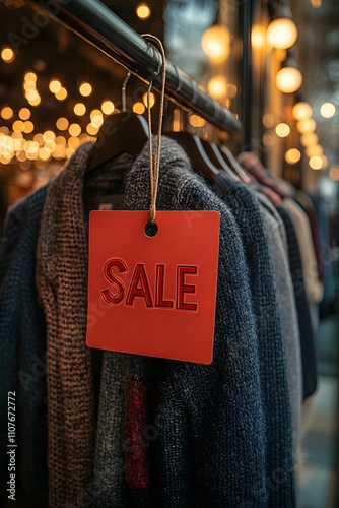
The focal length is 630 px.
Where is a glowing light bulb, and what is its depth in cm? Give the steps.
Location: (216, 43)
Opposite edges: (215, 24), (217, 62)
Size in the image = sqrt((217 - 215)^2 + (62 - 24)^2) = 38 px
Physical size ≈ 10.0 cm
Distance from the camera = focal length * physical size / size in the image = 630 * 10.0 / 38 = 165.8 cm
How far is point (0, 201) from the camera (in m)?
1.310
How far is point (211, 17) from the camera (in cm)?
165.0
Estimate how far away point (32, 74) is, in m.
1.142
